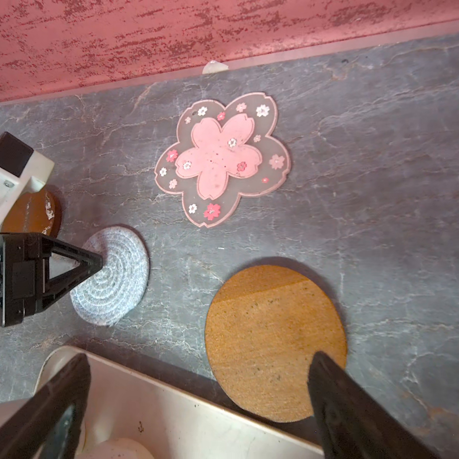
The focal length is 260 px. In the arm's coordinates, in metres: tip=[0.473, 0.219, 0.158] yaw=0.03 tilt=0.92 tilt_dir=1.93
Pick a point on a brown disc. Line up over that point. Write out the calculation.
Brown disc: pixel (270, 338)
Spot straight below the gripper: (260, 354)
Offset right in the picture ~ 0.008 m
Offset up in the picture ~ 0.012 m
Picture right, in the arm's axes = (cos(yaw), sin(yaw)) = (cos(0.03), sin(0.03)) = (1.000, 0.030)
Picture up, in the arm's axes = (-sin(yaw), cos(yaw)) = (-0.030, 1.000)
Move = offset right * picture right + offset up * picture up = 0.008 * (1.000, 0.030) + 0.012 * (-0.030, 1.000) = (0.008, 0.012) m
New position = tip + move = (0.473, 0.219) + (0.008, 0.012) = (0.481, 0.231) m
Distance to move = sqrt(0.008**2 + 0.012**2) = 0.014 m
Lined up before moving (within 0.02 m)? 0.014 < 0.02, so yes
